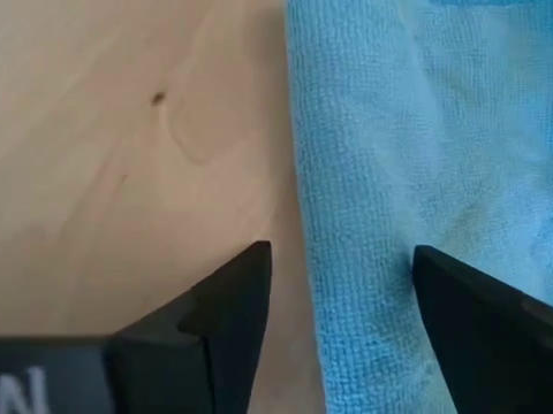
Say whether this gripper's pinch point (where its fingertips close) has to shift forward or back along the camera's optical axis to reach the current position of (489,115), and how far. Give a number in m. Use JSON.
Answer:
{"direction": "forward", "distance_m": 0.031}

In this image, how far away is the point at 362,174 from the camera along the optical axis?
107 mm

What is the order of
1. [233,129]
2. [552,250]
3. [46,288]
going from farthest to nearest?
[552,250] → [233,129] → [46,288]

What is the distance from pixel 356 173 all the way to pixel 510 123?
0.269 ft

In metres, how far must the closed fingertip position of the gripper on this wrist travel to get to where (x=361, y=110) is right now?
0.049

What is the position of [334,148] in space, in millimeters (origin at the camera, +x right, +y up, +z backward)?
(17, 17, -107)

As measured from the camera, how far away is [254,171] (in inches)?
4.33

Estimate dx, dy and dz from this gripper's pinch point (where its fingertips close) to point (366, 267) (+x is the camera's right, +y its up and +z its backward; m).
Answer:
(0.007, 0.002, 0.003)

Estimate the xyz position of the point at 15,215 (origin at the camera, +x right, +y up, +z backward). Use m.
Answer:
(-0.059, -0.002, -0.090)

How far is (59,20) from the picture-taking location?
0.324ft

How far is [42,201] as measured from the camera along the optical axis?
92mm

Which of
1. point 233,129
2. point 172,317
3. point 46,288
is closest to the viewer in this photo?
point 172,317

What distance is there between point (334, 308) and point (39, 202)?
78 mm

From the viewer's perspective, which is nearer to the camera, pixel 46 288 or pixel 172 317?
pixel 172 317

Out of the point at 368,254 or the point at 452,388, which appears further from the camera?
the point at 368,254

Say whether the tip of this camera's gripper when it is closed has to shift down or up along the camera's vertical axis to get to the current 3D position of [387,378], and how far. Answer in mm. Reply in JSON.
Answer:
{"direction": "down", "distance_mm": 29}

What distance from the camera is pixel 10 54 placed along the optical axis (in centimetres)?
9.4

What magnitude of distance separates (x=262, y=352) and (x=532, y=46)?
0.530ft

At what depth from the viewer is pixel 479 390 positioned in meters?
0.072

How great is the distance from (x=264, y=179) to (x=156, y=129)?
0.032 m

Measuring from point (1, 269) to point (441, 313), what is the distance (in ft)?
0.332

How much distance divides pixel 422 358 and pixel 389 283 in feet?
0.079

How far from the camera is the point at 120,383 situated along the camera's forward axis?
0.038 meters

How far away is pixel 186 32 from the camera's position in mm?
110

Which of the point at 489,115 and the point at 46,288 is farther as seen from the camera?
the point at 489,115

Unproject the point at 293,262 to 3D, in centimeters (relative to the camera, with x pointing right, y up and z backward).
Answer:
(0.5, -1.6, -10.9)

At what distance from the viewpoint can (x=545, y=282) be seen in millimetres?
134
